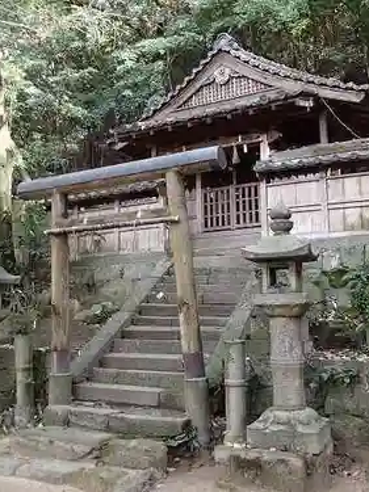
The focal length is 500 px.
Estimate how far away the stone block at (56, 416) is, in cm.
651.2
